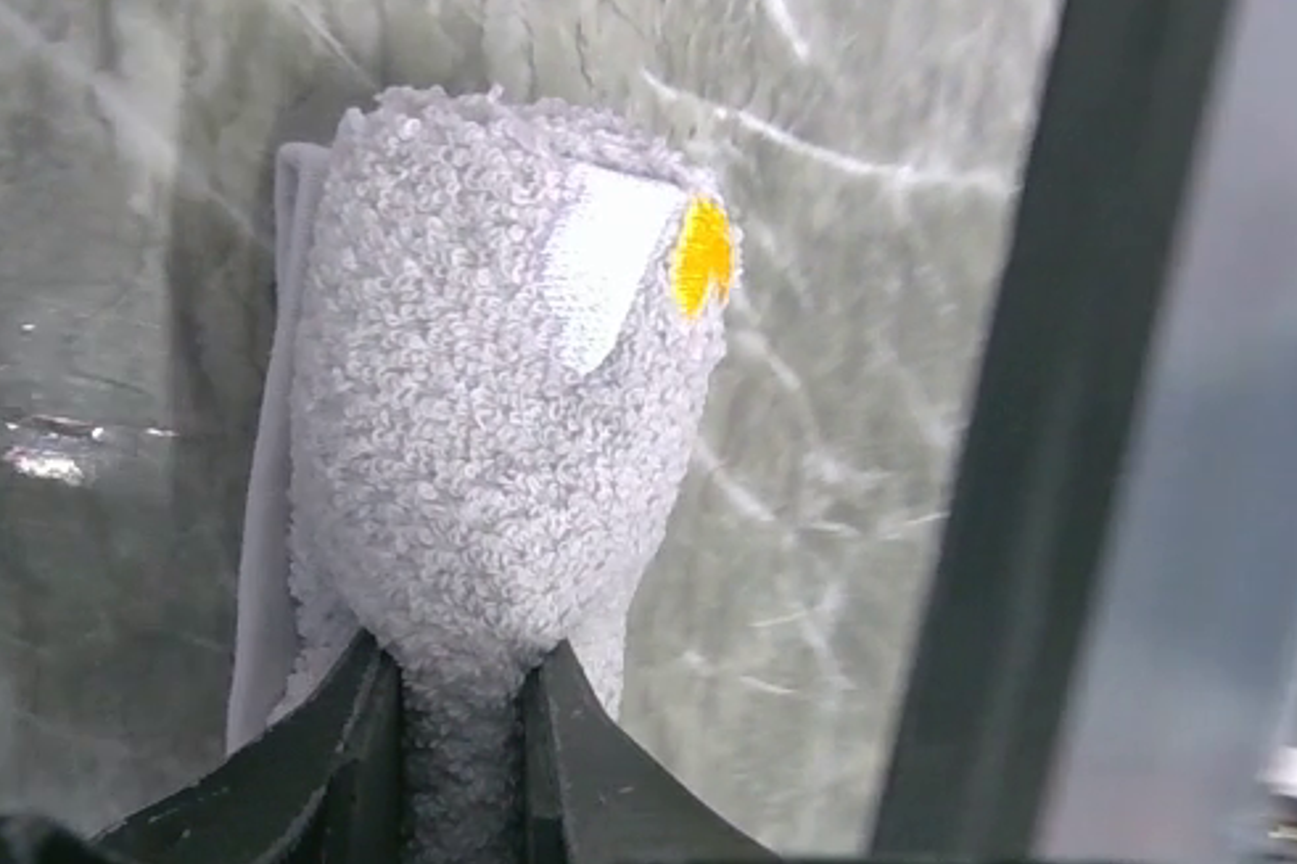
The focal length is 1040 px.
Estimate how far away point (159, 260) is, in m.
0.134
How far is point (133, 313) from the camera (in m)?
0.134
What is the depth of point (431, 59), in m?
0.155
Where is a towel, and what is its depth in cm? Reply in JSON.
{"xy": [508, 276], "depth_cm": 11.6}
